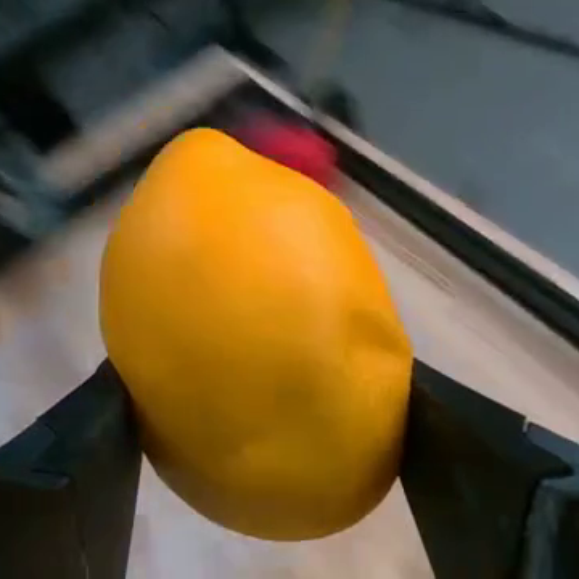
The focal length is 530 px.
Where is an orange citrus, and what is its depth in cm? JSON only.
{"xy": [253, 336], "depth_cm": 7.5}
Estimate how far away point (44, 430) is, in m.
0.073
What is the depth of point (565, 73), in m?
1.800
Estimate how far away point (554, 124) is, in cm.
167.0
